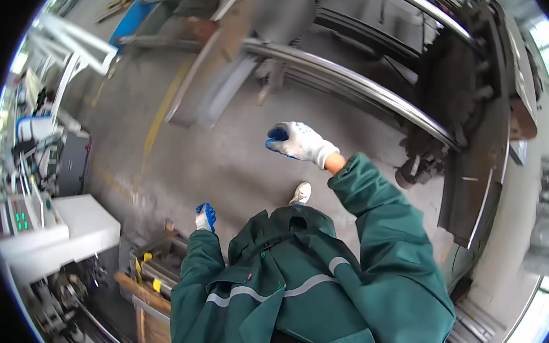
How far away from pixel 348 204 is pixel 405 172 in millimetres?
913

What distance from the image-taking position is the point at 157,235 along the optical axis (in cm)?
135.4

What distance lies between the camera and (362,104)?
3.715 feet

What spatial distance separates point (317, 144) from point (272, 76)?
56.6cm

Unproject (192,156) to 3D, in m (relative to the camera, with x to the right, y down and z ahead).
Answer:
(-0.612, -0.109, 1.362)

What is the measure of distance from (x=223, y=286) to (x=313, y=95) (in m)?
1.25

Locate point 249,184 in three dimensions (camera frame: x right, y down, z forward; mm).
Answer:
(-175, 90, 1361)

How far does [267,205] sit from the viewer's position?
4.496ft

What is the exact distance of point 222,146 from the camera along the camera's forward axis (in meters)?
1.36

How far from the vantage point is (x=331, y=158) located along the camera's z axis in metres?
0.37

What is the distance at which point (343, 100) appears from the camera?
3.890ft

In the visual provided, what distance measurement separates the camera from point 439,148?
24.98 inches

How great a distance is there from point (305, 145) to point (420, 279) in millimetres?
308

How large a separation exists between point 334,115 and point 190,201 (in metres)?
1.21

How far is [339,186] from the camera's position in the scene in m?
0.37

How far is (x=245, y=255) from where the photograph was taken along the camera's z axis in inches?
20.18

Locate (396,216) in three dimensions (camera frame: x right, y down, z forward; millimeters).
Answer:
(217, 80, 294)

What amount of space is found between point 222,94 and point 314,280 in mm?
552
